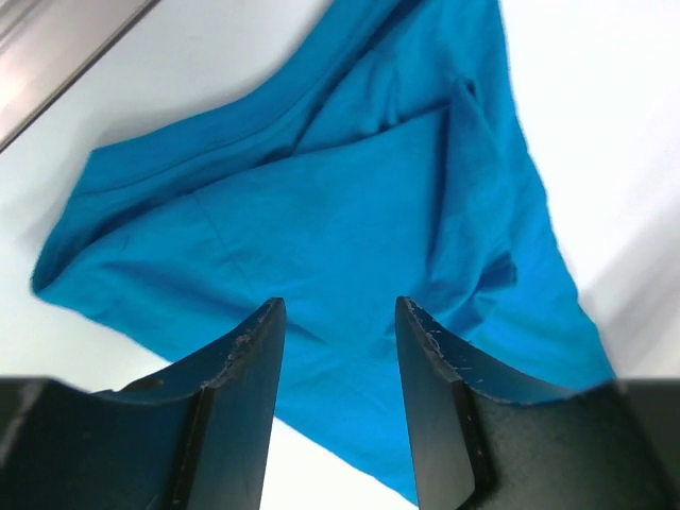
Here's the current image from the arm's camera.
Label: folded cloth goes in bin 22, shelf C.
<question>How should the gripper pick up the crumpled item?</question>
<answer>Pinch a raised fold and lift gently.</answer>
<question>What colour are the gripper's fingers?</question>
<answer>Black or dark grey.</answer>
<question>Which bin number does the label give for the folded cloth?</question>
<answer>Bin 22.</answer>
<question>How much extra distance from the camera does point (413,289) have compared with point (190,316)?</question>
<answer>~5.3cm.</answer>
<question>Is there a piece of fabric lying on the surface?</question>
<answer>Yes, a piece of fabric is lying on the surface.</answer>
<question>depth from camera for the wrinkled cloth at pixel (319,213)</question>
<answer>~20.5cm.</answer>
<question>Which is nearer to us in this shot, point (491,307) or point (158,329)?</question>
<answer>Point (158,329).</answer>
